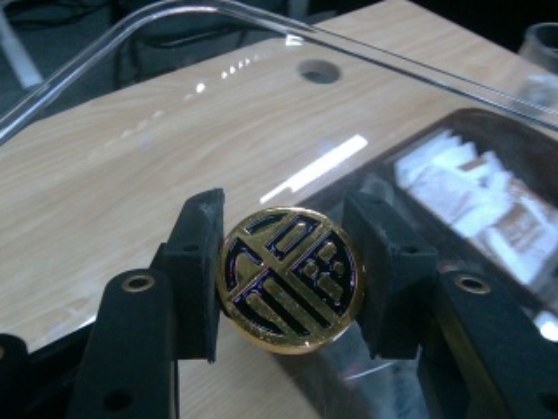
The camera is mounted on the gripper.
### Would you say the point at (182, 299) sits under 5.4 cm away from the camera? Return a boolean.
false

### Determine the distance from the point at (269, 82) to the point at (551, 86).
26.1 cm

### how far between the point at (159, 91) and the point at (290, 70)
14.7 cm

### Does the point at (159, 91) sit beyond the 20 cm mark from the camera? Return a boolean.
true

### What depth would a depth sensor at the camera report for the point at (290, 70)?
42.4 cm

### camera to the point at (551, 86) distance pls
36.0 cm

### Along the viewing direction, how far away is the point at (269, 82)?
40.6 cm

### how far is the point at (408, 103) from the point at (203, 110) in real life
21.6 cm

